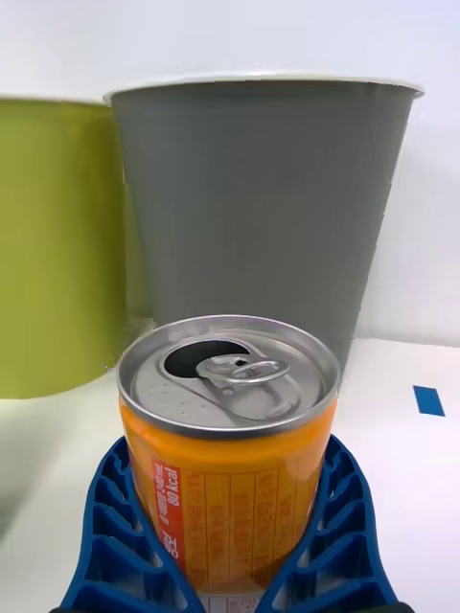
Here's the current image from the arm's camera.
Depth reading at the spot at column 219, row 259, in cm?
=> ~21.9 centimetres
From where the camera stands, is the spot at column 75, row 553 or the spot at column 264, row 34 closer?
=> the spot at column 75, row 553
Judging by depth only, is the spot at column 96, row 314 nearer to the viewer than the spot at column 136, row 198? Return a boolean.
=> false
Say the depth of the spot at column 20, row 581. (in cm)
=> ~18.8 centimetres
the depth at the spot at column 34, row 284, in cm?
=> ~28.1 centimetres
